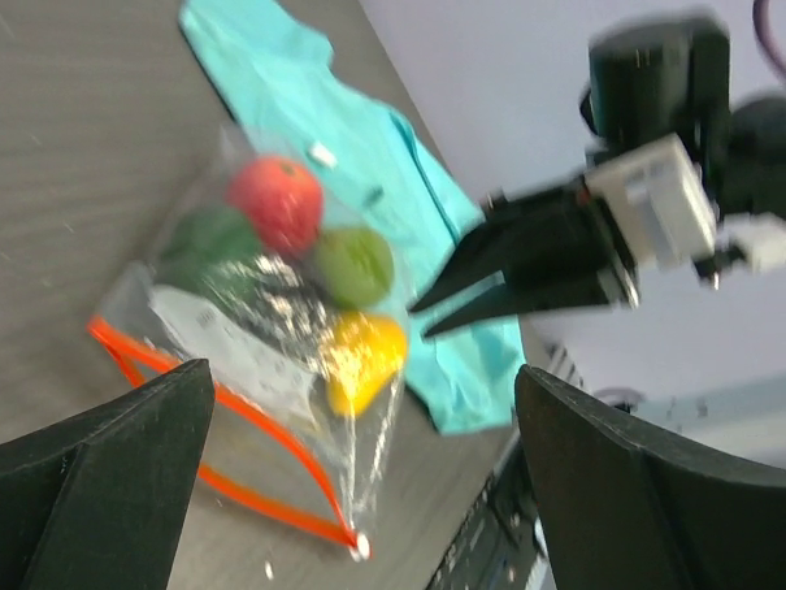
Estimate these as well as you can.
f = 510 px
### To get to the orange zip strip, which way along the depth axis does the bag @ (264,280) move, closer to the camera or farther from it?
closer

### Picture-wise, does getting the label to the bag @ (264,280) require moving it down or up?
up

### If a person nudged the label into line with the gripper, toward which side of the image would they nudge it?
right

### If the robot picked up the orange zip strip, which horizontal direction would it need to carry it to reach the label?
right

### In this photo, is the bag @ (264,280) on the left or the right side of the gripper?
left

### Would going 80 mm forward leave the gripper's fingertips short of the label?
yes

